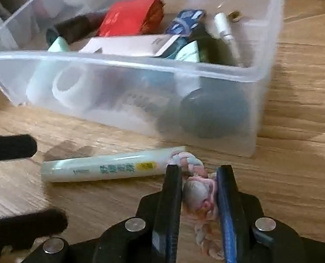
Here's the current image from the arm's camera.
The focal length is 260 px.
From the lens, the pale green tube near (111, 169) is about 16.3 cm away.
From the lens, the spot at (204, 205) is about 10.9 cm away.
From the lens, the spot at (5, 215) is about 18.1 cm away.
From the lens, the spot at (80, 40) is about 25.0 cm away.
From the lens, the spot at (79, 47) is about 24.2 cm away.
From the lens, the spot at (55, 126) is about 22.3 cm away.
